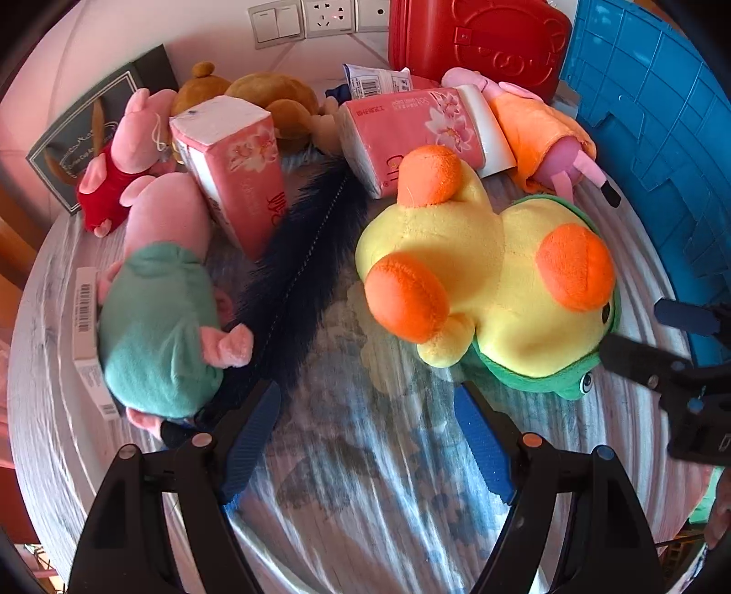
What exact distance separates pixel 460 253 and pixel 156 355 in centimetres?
16.5

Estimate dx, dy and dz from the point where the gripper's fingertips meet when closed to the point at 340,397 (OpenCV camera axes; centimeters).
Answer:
(-1.6, 2.6, 4.8)

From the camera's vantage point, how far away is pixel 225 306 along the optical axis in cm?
19.3

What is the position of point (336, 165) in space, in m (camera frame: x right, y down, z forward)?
(-0.026, -0.128, 0.232)

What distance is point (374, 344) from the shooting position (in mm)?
192

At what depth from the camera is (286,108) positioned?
17.9 centimetres

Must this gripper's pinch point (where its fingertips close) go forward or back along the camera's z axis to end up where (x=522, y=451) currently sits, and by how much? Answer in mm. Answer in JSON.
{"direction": "back", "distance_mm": 65}

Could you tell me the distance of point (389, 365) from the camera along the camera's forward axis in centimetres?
18.6

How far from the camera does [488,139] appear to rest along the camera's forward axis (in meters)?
0.214

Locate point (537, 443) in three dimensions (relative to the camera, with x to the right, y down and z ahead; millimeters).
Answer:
(52, 42, 66)

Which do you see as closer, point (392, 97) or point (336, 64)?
point (392, 97)

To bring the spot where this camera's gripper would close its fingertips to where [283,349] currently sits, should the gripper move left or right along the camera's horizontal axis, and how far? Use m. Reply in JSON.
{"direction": "left", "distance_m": 0.056}

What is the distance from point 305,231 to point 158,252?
0.111 metres

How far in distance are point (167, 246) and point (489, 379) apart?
0.760 feet

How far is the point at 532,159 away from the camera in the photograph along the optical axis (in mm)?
202

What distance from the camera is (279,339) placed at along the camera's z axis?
189mm

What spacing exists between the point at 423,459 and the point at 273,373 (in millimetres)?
116

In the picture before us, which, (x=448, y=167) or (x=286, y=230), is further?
(x=286, y=230)

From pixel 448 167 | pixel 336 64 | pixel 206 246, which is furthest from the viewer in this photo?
pixel 336 64

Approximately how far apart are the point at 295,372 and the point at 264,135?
15.5 cm

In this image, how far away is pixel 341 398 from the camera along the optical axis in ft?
0.585

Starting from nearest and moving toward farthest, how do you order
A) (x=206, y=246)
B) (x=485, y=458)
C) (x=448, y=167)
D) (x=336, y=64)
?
(x=485, y=458), (x=448, y=167), (x=206, y=246), (x=336, y=64)

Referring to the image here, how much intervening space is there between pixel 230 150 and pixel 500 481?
7.61 inches

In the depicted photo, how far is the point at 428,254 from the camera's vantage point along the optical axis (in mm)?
130

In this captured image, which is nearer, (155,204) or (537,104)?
(155,204)

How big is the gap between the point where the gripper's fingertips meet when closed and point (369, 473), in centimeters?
7.8

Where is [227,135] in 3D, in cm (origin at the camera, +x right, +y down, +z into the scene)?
(-7.6, -9.5, 12.2)
